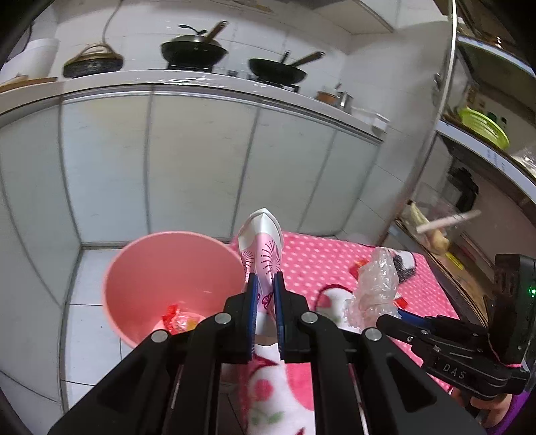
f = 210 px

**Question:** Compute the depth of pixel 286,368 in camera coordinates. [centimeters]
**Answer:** about 19.5 centimeters

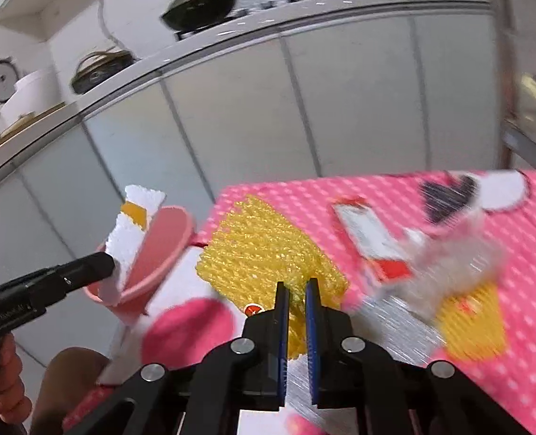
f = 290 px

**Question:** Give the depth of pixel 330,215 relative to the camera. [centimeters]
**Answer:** about 35.4 centimeters

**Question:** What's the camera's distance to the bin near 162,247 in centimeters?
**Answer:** about 55.0 centimeters

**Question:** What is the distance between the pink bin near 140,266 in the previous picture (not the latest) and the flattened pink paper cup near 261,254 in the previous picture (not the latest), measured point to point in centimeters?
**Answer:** about 27.8 centimeters

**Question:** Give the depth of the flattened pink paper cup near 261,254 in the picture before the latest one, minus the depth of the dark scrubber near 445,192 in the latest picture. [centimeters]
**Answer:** -13.6 centimeters

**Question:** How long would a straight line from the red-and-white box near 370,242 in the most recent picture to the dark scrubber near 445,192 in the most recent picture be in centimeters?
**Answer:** about 10.2 centimeters

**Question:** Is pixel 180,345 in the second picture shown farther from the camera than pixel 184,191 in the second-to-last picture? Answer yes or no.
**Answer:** no

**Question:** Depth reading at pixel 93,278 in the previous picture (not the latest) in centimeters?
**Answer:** about 62.7 centimeters

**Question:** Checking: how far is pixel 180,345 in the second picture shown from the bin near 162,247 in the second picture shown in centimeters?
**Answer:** about 31.7 centimeters

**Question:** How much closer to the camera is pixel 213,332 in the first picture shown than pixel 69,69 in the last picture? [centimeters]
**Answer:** 118.3 centimeters

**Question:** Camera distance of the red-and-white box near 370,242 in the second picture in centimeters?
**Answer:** about 26.4 centimeters

